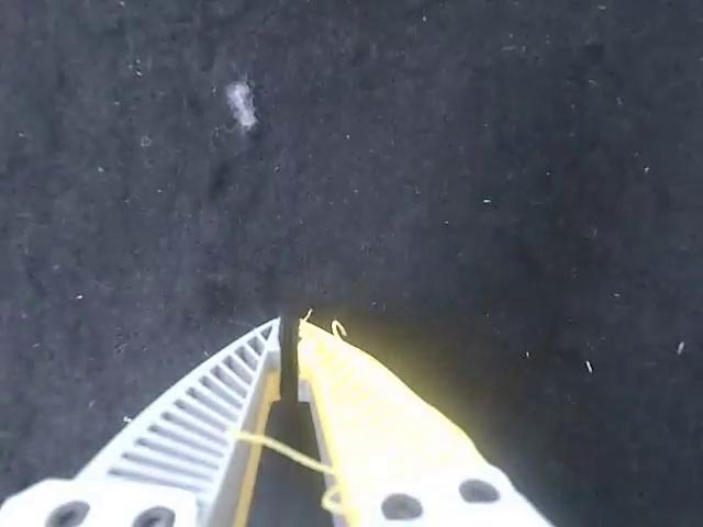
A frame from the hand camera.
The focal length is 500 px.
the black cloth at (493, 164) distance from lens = 14.9 centimetres
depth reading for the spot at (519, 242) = 14.7 centimetres
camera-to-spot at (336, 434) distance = 8.9 centimetres
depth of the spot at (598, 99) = 15.2 centimetres
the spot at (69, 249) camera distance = 13.9 centimetres
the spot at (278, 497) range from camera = 13.3 centimetres
